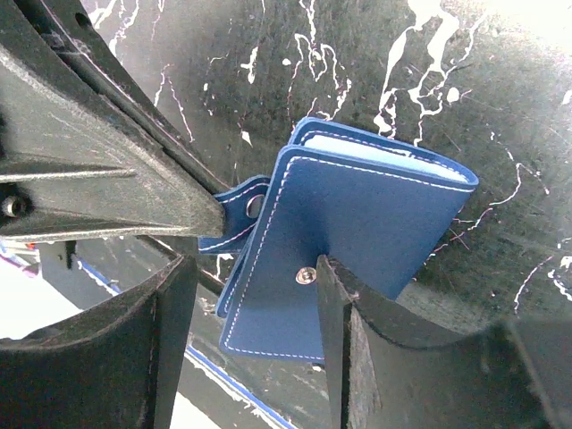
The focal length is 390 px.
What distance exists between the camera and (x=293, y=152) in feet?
0.400

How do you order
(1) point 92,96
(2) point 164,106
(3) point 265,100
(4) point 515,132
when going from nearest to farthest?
(1) point 92,96
(4) point 515,132
(3) point 265,100
(2) point 164,106

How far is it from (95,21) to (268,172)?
14.5 centimetres

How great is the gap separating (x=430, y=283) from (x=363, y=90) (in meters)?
0.088

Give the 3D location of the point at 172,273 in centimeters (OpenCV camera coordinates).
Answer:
(-3.5, 1.8, 11.9)

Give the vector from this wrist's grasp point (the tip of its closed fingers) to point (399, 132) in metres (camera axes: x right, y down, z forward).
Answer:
(0.058, -0.052, 0.010)

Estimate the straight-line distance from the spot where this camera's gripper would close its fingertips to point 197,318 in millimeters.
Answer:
148

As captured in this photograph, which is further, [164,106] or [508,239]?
[164,106]

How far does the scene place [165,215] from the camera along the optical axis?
133 mm

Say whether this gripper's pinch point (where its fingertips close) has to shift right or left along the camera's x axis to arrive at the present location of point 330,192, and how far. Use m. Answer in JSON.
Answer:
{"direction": "right", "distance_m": 0.027}

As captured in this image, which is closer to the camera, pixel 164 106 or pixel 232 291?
pixel 232 291

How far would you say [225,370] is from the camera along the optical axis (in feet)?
0.910

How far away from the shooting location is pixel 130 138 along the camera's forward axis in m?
0.118

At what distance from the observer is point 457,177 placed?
0.136 meters

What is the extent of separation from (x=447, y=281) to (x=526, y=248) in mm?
34

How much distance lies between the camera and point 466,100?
0.468ft

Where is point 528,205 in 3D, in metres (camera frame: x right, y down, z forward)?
(0.088, -0.003, 0.143)

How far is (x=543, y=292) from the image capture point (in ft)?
0.491

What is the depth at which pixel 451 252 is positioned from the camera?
0.535 ft

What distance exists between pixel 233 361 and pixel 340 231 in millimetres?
171

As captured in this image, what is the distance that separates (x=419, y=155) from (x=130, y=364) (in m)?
0.113

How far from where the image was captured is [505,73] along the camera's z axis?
0.440 feet

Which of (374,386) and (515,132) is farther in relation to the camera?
(515,132)

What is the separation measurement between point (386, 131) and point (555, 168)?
6.0 centimetres

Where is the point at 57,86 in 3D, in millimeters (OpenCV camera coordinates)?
(-64, -36, 107)

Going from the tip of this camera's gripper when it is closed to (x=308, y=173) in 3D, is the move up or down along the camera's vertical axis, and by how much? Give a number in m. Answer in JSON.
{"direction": "up", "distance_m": 0.032}

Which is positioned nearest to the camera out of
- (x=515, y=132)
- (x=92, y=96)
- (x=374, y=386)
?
(x=374, y=386)
